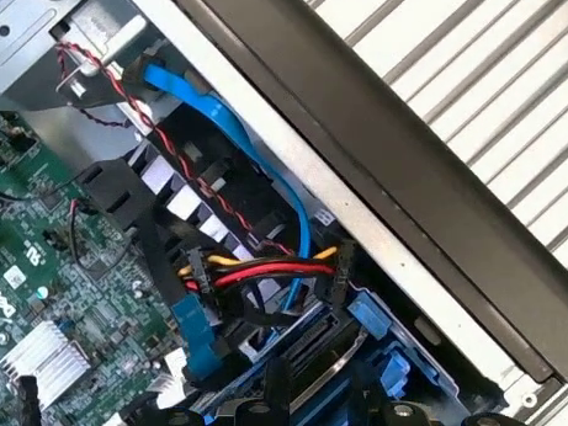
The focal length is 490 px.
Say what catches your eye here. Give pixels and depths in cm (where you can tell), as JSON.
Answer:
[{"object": "flat blue cable", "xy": [244, 140]}, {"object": "disk", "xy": [322, 353], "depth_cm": 18.2}, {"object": "small finned heatsink", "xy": [47, 356], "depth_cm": 31.0}]

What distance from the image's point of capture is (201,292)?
0.478 ft

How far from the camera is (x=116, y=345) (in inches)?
12.55

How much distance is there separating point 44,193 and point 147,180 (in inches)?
4.63

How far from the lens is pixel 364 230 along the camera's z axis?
168 millimetres

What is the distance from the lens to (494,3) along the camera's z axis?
36.0 cm

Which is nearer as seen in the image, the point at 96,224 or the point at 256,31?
the point at 256,31

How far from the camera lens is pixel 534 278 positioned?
0.164m

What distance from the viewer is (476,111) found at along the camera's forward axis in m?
0.350

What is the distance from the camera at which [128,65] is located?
21.1 centimetres

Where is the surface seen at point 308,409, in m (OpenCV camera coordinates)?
(0.011, 0.088, 0.212)

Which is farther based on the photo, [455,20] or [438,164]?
[455,20]

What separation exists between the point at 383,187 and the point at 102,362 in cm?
24.2

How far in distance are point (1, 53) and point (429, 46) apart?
0.903ft

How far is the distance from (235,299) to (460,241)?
78 mm

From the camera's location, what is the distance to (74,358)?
1.016 feet

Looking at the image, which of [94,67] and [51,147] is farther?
[51,147]

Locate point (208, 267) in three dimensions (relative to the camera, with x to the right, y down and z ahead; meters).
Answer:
(-0.023, 0.017, 0.146)
